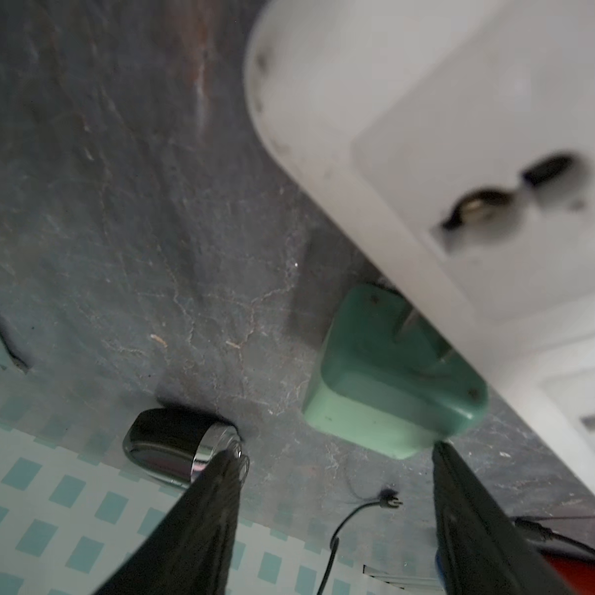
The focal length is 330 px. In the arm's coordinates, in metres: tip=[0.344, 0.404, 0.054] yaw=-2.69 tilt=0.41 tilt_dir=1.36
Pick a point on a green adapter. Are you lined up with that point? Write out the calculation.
Green adapter: at (397, 393)
Where the gripper would land: (344, 433)
Error right in the image ~ 0.012 m
Error up in the image ~ 0.027 m
Image right, in the arm's axes = (cos(yaw), sin(yaw)) = (cos(-2.69), sin(-2.69)) = (-0.900, -0.436)
Image up, in the arm's axes = (-sin(yaw), cos(yaw)) = (0.436, -0.900)
Move = error right * image right + error up * image up = 0.012 * (-0.900, -0.436) + 0.027 * (0.436, -0.900) = (0.001, -0.030) m
Goal = tip + move = (0.344, 0.404) + (0.001, -0.030) = (0.345, 0.374) m
Distance to move = sqrt(0.001**2 + (-0.030)**2) = 0.030 m
Lined up (within 0.02 m)? 0.030 >= 0.02, so no
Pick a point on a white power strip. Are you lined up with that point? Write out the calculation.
White power strip: at (560, 159)
Where the gripper would land: (344, 433)
Error right in the image ~ 0.022 m
Error up in the image ~ 0.087 m
Image right, in the arm's axes = (cos(yaw), sin(yaw)) = (cos(-2.69), sin(-2.69)) = (-0.900, -0.436)
Image up, in the arm's axes = (-sin(yaw), cos(yaw)) = (0.436, -0.900)
Move = error right * image right + error up * image up = 0.022 * (-0.900, -0.436) + 0.087 * (0.436, -0.900) = (0.018, -0.088) m
Goal = tip + move = (0.344, 0.404) + (0.018, -0.088) = (0.362, 0.316) m
Distance to move = sqrt(0.018**2 + (-0.088)**2) = 0.090 m
Lined up (within 0.02 m)? 0.090 >= 0.02, so no
